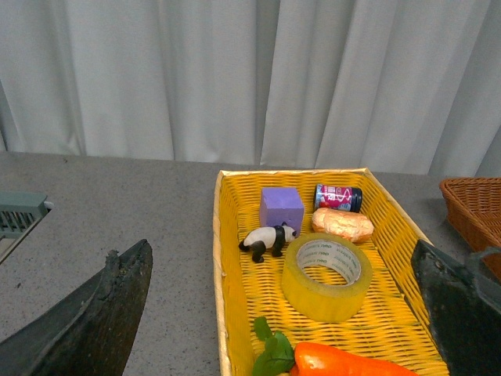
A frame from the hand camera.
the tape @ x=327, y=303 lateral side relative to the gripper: Right.
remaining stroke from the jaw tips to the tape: 174 mm.
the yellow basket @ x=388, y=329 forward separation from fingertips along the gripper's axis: 169 mm.
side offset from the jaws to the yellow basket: Right: 162 mm.
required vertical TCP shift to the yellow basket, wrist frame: Down: 273 mm.
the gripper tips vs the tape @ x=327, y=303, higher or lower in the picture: Higher.
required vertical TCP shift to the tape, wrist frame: Down: 231 mm.
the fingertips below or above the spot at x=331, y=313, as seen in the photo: Above.
